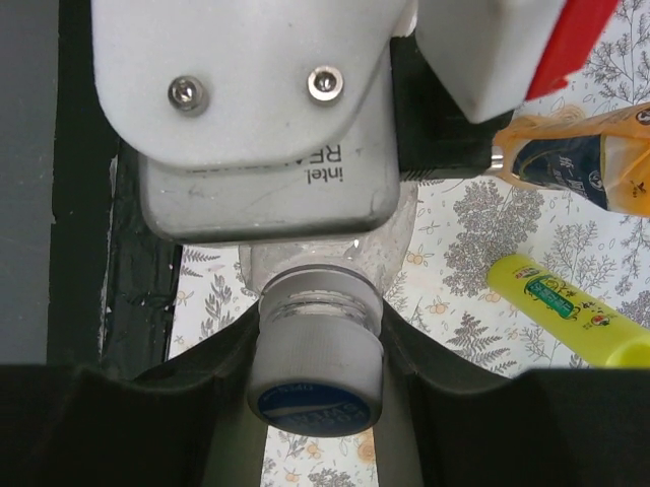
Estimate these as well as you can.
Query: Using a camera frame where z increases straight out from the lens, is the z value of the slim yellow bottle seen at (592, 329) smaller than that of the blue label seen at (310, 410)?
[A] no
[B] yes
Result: A
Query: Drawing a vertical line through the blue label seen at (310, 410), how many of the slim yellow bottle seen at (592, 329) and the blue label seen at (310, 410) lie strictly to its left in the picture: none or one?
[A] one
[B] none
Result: B
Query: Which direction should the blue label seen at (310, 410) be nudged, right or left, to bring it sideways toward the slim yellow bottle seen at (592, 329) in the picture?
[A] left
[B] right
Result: B
